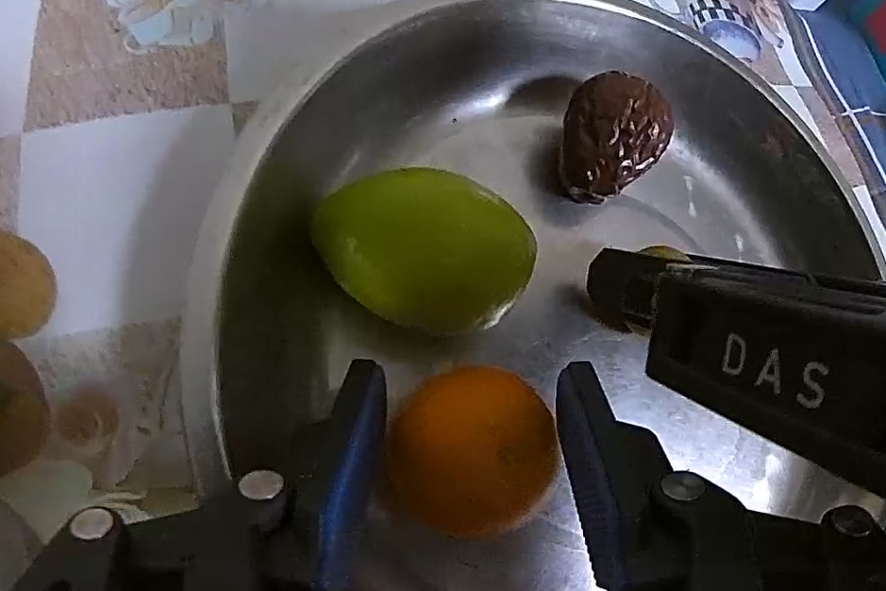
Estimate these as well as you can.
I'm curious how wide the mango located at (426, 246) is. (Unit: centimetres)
4.8 cm
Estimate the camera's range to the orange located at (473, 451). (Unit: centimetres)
10.9 cm
